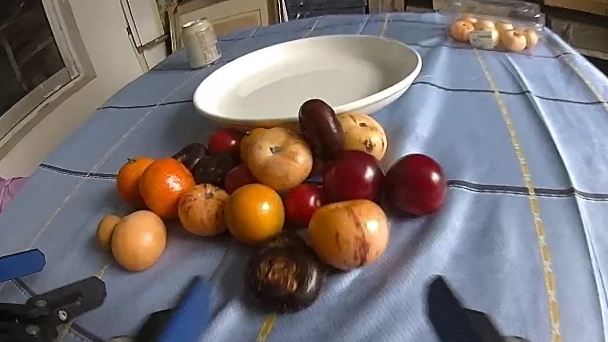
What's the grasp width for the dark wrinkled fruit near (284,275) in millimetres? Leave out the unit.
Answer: 37
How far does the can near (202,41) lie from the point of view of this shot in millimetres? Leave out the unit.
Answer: 519
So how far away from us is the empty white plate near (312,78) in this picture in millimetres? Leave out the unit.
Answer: 385
